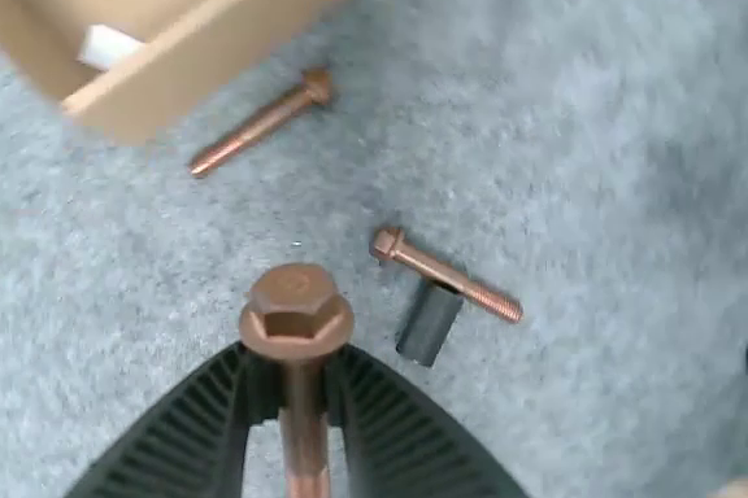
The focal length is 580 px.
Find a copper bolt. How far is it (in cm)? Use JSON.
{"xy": [388, 243], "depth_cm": 25.6}
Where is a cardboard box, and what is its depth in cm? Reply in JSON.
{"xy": [209, 16], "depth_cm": 20.2}
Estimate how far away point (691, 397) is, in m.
0.271
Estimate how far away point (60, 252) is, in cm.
27.3
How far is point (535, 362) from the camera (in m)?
0.271
